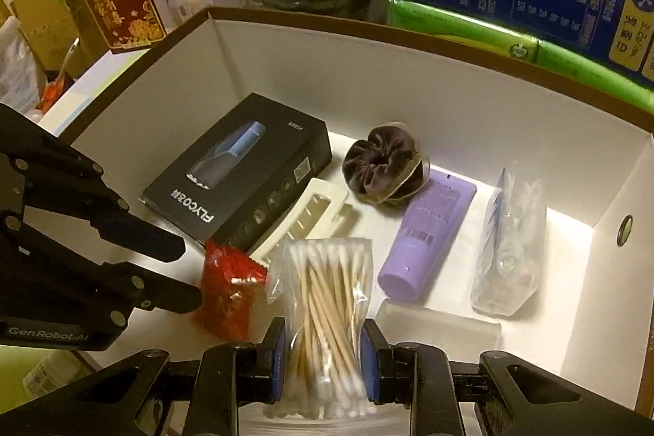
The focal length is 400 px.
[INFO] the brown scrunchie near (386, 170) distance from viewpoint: 26.6 cm
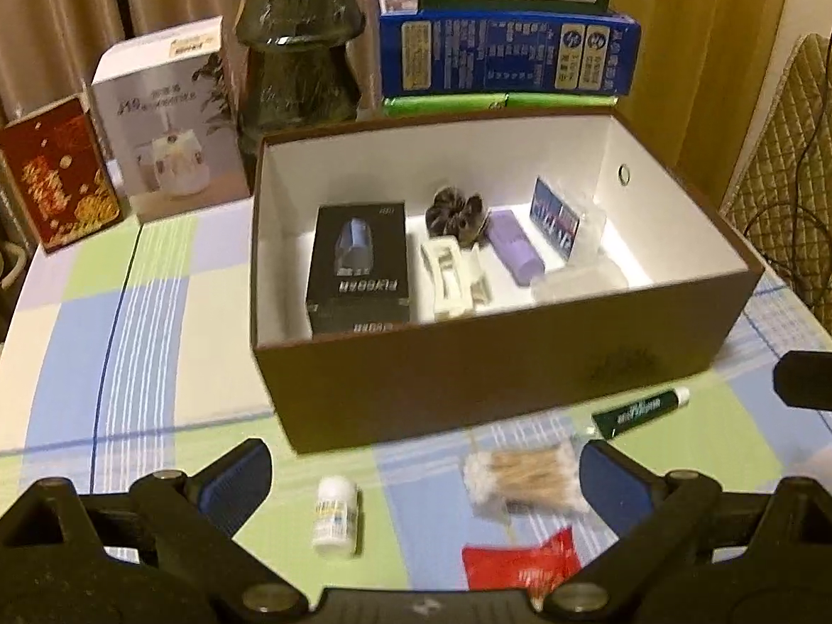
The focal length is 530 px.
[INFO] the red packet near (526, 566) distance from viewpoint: 27.5 cm
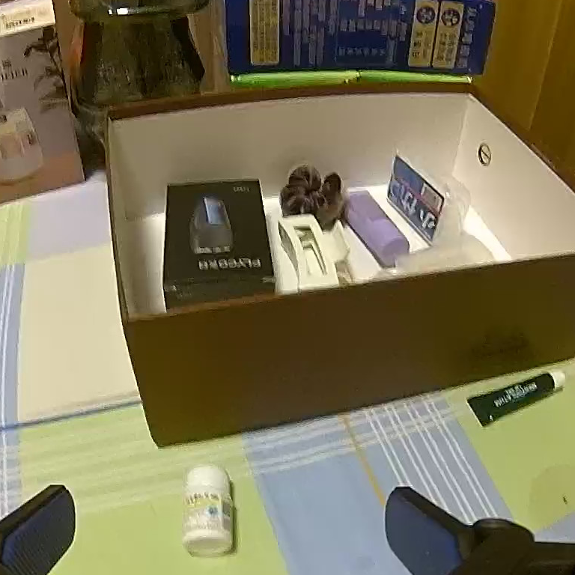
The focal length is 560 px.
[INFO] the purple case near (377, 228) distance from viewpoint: 45.0 cm
